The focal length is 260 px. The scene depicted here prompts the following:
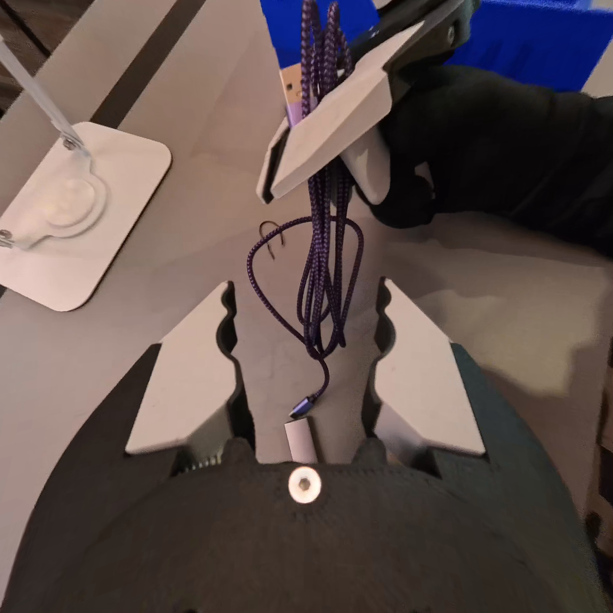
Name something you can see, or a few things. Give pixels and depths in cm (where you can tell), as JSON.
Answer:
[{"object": "small silver-grey block", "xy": [300, 441], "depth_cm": 21.3}, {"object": "purple braided cable", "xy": [326, 282]}, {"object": "USB-C plug", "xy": [303, 403], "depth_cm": 21.8}]

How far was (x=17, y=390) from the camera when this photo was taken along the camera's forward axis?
25.9 cm

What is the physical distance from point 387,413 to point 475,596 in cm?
3.3

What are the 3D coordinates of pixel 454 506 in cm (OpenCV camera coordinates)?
(2.7, 3.6, 4.6)

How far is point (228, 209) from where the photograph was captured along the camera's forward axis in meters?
0.29

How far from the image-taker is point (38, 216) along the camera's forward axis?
0.30m

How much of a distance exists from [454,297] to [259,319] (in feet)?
0.60

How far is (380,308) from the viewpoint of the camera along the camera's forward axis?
121 mm

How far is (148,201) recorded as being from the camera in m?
0.30

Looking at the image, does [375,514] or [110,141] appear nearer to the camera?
[375,514]

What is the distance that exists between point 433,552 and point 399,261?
0.24 m

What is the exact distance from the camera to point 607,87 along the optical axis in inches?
10.79

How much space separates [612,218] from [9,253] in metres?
0.59

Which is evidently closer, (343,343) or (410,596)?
(410,596)

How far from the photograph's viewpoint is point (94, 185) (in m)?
0.30

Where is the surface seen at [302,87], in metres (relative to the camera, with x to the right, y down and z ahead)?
(-0.002, -0.091, 0.107)

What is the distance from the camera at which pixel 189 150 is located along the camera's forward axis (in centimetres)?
31.4

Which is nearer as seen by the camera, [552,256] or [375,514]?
[375,514]
